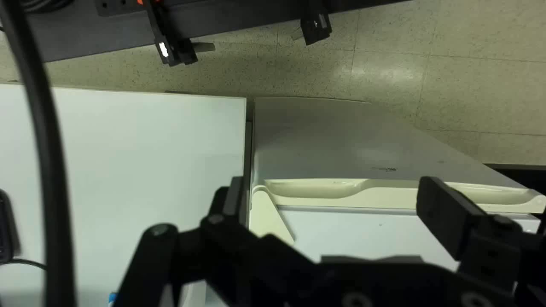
camera-to-small white fridge near 362,230 distance ... 53.9 cm.
further back: the surface at 107,13 or the surface at 232,239 ... The surface at 107,13.
more remote of the surface at 376,85 and the surface at 157,162 ... The surface at 376,85.
less depth (the surface at 479,138 vs the surface at 225,147) ... The surface at 225,147.
the surface at 230,36 distance from lens ... 134.7 cm.
spatial distance the surface at 479,138 to the surface at 376,85 ... 60.4 cm.
